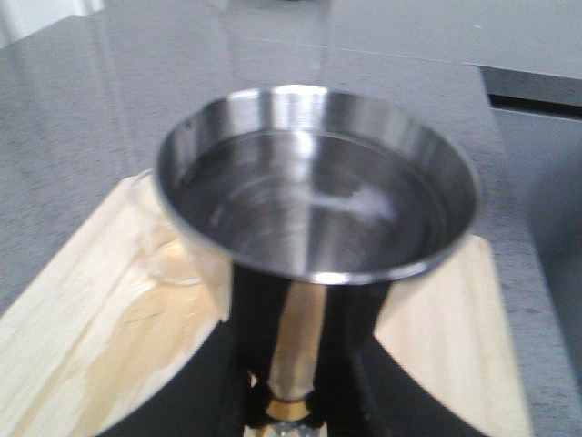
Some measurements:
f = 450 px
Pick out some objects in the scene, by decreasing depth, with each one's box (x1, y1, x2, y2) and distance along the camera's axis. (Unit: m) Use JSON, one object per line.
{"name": "clear drinking glass", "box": [129, 169, 201, 286], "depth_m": 0.292}
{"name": "wooden cutting board", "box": [0, 178, 532, 437], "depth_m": 0.244}

